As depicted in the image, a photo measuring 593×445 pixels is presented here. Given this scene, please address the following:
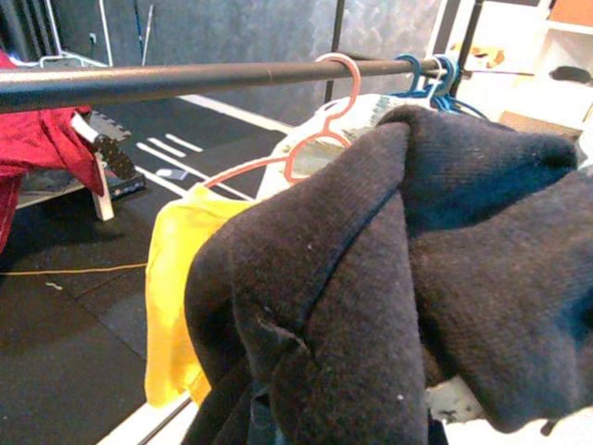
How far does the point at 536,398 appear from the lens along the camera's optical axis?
2.41 inches

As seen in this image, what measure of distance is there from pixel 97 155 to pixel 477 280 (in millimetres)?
1267

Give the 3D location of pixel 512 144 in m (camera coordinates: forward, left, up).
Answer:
(0.072, -0.042, 0.015)

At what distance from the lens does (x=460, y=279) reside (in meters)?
0.064

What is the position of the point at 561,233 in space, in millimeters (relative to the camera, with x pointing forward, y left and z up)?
(65, -47, -2)

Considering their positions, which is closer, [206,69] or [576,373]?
[576,373]

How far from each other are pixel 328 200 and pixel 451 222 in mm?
25

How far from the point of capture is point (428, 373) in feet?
0.217

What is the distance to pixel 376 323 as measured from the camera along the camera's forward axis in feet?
0.191

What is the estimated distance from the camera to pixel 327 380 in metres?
0.060

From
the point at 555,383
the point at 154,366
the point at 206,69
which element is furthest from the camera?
the point at 154,366

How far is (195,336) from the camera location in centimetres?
10.6

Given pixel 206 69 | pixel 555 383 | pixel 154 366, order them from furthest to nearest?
pixel 154 366, pixel 206 69, pixel 555 383

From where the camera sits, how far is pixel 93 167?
1.109 m

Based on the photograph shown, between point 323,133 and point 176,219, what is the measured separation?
18.2 cm

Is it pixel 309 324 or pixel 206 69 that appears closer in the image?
pixel 309 324

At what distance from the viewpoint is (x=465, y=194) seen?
69 millimetres

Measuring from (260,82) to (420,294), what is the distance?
27.8 cm

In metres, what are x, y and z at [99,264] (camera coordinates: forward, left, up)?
(1.146, 0.612, -0.138)

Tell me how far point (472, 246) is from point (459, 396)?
0.027 metres

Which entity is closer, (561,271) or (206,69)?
(561,271)

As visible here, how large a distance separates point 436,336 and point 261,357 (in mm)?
31

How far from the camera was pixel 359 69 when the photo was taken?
0.411 meters
